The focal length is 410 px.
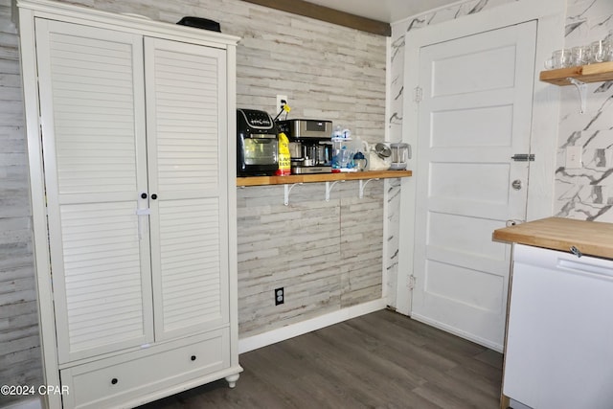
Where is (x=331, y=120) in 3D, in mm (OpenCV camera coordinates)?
(194, -643, 3139)

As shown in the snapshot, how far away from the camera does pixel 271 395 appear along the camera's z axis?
2.34 m

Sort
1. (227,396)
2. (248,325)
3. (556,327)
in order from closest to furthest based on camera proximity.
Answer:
(556,327)
(227,396)
(248,325)

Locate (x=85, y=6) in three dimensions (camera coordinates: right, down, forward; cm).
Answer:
(-114, -103, 213)

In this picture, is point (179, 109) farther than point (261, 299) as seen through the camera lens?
No

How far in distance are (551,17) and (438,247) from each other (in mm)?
1677

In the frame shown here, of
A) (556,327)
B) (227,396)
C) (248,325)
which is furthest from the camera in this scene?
(248,325)

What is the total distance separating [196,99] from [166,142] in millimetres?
276

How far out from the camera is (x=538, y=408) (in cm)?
200

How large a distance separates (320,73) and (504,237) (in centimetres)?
175

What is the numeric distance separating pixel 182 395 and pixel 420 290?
194 cm

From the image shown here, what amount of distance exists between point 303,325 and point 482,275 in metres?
1.35

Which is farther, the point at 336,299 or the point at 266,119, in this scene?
the point at 336,299

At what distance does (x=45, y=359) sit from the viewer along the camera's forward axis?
183cm

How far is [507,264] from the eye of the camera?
2.78m

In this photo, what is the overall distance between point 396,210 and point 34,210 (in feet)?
8.50

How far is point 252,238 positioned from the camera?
2.79 meters

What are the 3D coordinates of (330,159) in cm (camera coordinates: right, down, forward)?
(17, -32, 290)

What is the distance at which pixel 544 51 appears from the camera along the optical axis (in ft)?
8.17

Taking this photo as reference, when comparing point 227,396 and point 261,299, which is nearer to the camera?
point 227,396

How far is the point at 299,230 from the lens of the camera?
3027 millimetres

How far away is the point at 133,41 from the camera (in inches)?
74.9

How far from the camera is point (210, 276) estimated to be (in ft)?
7.36
